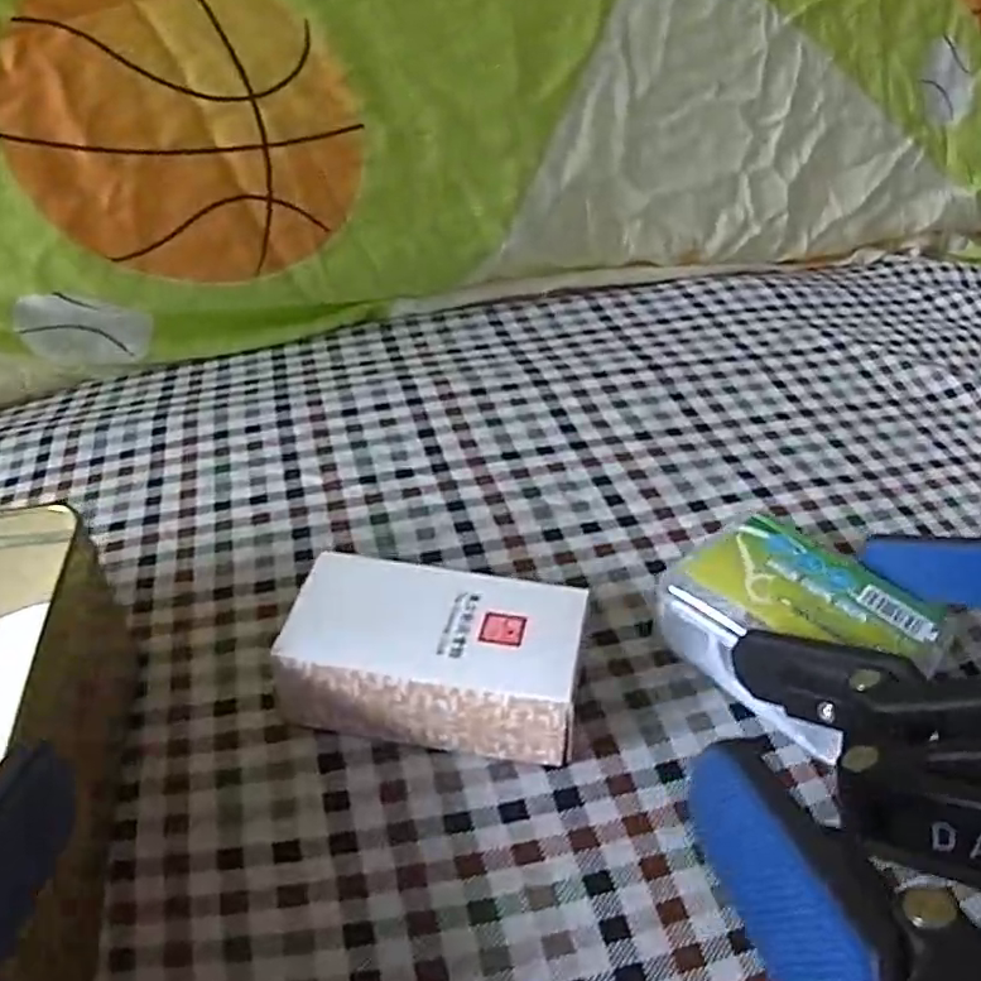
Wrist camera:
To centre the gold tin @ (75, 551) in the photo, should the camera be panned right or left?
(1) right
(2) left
2
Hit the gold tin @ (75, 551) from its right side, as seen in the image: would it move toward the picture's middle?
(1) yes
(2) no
2
